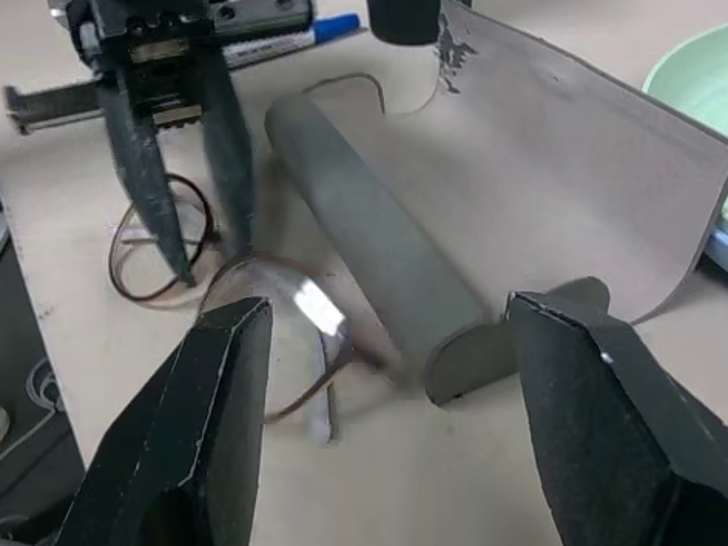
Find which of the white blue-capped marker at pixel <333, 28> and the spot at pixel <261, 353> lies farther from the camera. the white blue-capped marker at pixel <333, 28>
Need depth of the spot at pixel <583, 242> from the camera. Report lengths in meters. 0.209 meters
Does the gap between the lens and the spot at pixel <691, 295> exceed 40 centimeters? no
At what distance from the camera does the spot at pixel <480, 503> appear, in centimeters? 16.0 centimeters
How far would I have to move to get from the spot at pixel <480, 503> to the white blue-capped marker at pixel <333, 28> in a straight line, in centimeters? 29.7 centimeters
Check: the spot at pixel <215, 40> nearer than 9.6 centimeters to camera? no
